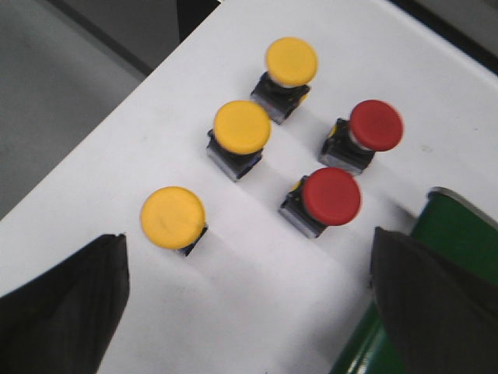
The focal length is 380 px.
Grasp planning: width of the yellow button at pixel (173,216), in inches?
1.5 in
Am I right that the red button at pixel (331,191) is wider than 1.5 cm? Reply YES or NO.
YES
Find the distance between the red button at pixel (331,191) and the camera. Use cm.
24.6 cm
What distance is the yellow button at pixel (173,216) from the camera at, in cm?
22.9 cm
